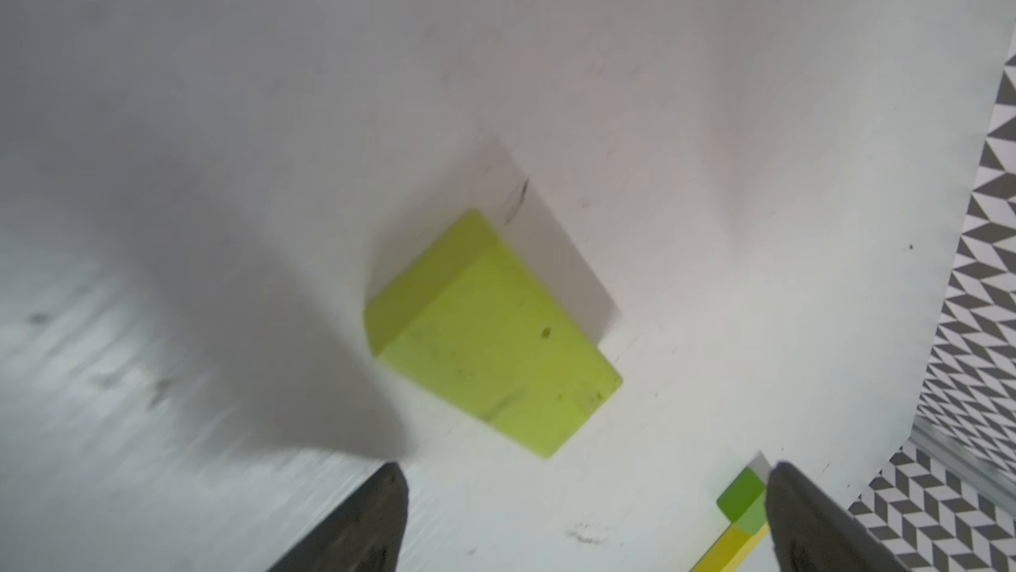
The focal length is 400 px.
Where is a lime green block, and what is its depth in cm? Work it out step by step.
Location: (469, 327)
Opposite edges: (441, 397), (549, 295)
Apparent span = √((549 − 441)² + (397 − 295)²) = 149 px
Physical span ≈ 3.0 cm
Distance from the camera = focal length × physical span / apparent span = 400 × 3.0 / 149 = 8.1 cm
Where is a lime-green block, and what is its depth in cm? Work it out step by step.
Location: (746, 486)
Opposite edges: (724, 513), (757, 476)
Apparent span = √((757 − 724)² + (513 − 476)²) = 50 px
Physical span ≈ 3.2 cm
Distance from the camera = focal length × physical span / apparent span = 400 × 3.2 / 50 = 25.6 cm
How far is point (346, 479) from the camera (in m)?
0.095
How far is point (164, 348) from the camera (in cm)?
6.4
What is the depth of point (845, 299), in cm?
22.2
